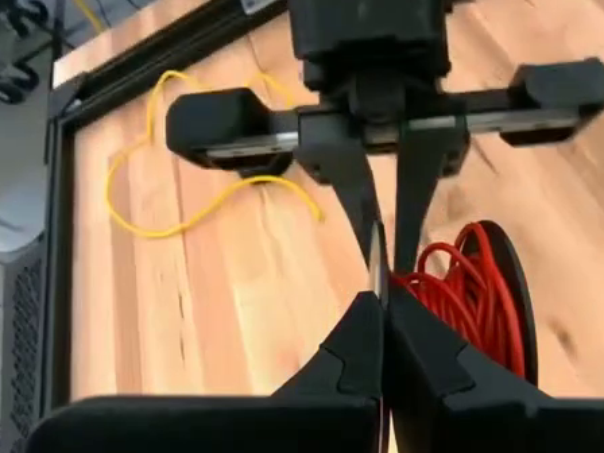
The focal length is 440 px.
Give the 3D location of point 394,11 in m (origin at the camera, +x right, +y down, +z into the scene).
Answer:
(0.031, -0.072, 0.144)

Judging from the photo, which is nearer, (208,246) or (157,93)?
(208,246)

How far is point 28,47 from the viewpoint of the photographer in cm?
250.5

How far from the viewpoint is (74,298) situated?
18.82 inches

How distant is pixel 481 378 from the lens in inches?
2.37

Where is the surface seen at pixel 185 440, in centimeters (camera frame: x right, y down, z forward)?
(-0.9, 1.7, 3.6)

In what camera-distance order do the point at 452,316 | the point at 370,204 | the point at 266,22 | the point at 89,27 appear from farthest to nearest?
the point at 89,27 > the point at 266,22 > the point at 370,204 > the point at 452,316

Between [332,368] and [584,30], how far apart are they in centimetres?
43.0

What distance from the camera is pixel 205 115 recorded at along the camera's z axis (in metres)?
0.19

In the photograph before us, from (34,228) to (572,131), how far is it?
2.01 meters

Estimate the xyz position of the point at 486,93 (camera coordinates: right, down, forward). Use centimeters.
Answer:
(7.8, -5.6, 17.8)

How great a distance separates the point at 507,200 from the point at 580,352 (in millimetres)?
122

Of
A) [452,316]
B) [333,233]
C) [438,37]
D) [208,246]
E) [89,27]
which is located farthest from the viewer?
[89,27]

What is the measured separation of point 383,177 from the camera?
15.19 inches

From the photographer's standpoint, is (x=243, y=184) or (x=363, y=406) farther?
(x=243, y=184)

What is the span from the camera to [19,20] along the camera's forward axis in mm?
2520

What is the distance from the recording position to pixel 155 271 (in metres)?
0.45

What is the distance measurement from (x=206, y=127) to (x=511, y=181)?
24.9 centimetres

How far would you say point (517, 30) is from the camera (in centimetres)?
39.0

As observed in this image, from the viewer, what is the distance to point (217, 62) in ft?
1.81

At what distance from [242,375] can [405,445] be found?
29.8 cm

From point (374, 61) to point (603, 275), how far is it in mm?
228

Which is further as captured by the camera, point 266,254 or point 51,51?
point 51,51
